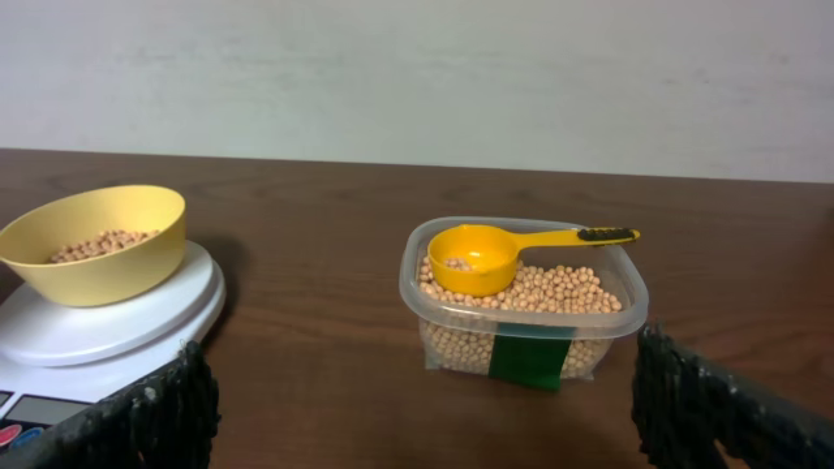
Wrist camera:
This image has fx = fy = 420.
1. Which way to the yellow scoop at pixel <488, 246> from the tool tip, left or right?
Confirmed: right.
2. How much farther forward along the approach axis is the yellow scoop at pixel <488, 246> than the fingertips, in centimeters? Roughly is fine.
22 centimeters more.
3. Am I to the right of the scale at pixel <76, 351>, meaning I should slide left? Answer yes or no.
Yes
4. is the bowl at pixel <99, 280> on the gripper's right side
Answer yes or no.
No
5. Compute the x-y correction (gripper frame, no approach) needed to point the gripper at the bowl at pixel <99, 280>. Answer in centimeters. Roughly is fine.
Shift 21 centimeters left and 7 centimeters down.
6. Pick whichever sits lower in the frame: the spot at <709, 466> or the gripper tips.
The spot at <709, 466> is lower in the frame.
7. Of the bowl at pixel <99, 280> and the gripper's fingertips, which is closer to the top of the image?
The bowl at pixel <99, 280> is nearer the top of the image than the gripper's fingertips.
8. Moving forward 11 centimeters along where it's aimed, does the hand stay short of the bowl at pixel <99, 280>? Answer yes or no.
Yes
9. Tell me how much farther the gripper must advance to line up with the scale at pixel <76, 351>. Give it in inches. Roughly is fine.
Looks like 5 inches.
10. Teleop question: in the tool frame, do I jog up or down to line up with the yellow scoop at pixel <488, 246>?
You'd move down.
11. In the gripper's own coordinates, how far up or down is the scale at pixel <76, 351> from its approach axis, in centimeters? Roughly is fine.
It's 11 centimeters down in the gripper's frame.
